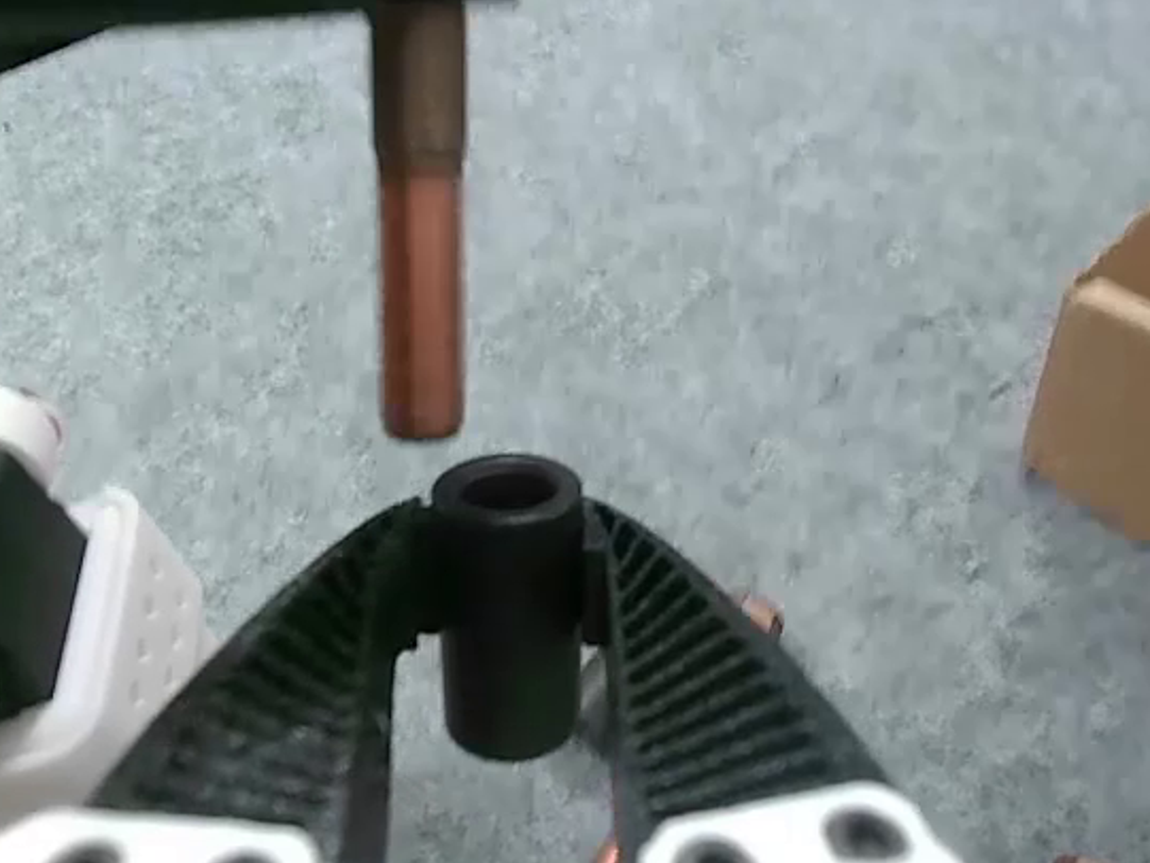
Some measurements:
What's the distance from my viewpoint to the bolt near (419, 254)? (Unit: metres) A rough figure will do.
0.11 metres
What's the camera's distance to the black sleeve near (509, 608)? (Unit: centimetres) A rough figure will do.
12 centimetres
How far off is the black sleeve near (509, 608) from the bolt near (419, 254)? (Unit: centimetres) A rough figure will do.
5 centimetres
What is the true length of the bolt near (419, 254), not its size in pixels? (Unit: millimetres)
48 millimetres
